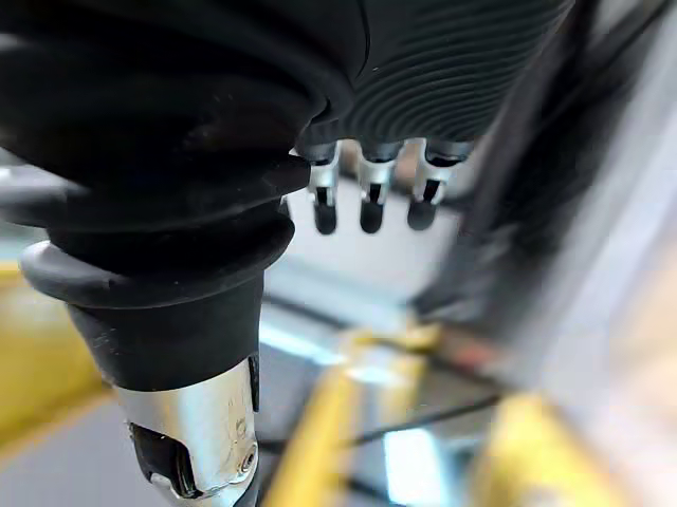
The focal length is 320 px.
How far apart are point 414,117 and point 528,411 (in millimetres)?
930

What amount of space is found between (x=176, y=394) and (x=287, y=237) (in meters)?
0.05

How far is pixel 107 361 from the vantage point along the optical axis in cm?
8.0

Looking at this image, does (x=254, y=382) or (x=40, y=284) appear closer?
(x=40, y=284)

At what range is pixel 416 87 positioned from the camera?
0.232 ft

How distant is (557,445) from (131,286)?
2.832ft

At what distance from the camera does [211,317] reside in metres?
0.08

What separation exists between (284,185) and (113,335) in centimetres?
5.3

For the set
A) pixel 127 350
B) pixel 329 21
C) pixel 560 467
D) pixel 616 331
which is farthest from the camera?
pixel 616 331

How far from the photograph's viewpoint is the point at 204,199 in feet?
0.18

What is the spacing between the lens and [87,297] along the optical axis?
63 millimetres

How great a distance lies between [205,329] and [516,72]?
0.09m

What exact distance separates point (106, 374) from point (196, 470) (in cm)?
4.0

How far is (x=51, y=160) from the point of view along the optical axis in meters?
0.05

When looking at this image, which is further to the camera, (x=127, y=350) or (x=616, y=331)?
(x=616, y=331)

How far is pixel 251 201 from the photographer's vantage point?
2.43 inches

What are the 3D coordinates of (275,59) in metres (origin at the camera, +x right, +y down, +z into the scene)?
(-0.009, -0.033, 0.051)

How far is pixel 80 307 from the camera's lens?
7.1 cm

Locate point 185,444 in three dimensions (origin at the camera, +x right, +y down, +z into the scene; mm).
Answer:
(-42, 50, 92)

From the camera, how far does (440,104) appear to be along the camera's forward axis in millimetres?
76

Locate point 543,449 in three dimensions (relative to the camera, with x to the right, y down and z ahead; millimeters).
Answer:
(452, 392, 695)

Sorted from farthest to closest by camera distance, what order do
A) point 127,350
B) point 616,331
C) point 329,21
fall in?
point 616,331 > point 127,350 > point 329,21

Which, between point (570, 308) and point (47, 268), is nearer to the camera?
point (47, 268)
